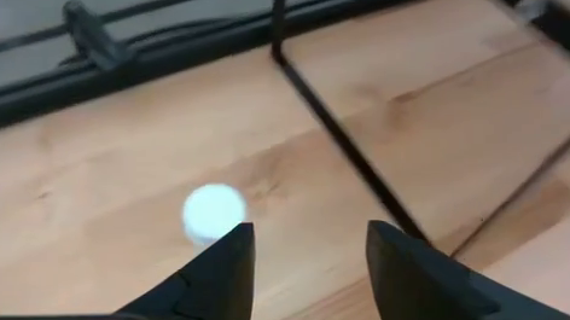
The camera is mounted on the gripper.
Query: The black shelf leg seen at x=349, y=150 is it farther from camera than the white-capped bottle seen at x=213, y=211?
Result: Yes.
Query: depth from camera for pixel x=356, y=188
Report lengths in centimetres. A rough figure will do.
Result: 25 centimetres.
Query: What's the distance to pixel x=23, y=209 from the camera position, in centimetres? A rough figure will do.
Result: 22 centimetres.
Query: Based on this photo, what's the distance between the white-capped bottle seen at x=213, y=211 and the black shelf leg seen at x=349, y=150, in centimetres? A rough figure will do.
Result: 10 centimetres.
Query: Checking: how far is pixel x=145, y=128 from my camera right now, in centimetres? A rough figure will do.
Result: 26 centimetres.
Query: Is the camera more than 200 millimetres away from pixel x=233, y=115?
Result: Yes.
